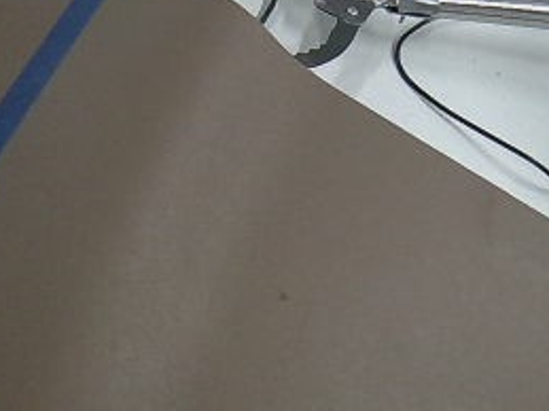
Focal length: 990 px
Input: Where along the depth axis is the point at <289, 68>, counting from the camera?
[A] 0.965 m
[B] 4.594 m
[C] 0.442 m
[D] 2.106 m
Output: [C]
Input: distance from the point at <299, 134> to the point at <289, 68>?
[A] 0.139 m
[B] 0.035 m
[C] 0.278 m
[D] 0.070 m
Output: [B]
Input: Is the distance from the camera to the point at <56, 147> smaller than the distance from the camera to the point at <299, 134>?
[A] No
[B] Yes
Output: [B]
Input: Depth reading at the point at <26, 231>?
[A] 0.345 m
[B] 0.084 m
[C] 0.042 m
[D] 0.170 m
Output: [A]
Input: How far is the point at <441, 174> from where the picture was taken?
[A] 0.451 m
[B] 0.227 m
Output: [A]
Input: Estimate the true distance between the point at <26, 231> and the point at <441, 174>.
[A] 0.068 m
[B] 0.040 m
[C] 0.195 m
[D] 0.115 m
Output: [C]
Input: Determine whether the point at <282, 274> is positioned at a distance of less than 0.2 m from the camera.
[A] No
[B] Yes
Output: [A]
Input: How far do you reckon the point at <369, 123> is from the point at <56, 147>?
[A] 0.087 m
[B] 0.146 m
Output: [B]
